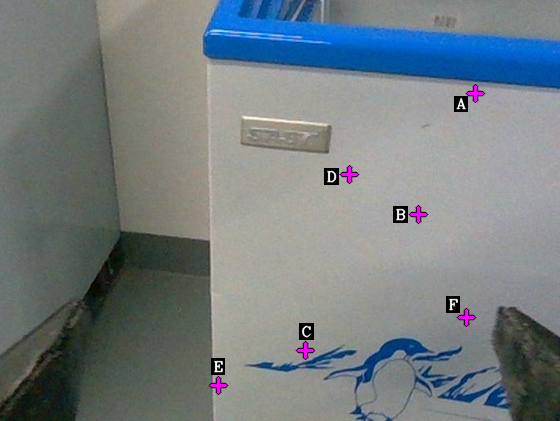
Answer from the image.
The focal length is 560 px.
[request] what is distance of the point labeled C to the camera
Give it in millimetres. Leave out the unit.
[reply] 559
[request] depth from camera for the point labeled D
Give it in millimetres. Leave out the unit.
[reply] 448
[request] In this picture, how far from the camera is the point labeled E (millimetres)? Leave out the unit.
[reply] 606
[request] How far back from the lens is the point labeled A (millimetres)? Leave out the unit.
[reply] 400
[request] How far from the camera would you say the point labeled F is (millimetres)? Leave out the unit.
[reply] 507
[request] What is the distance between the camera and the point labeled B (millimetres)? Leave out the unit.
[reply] 457
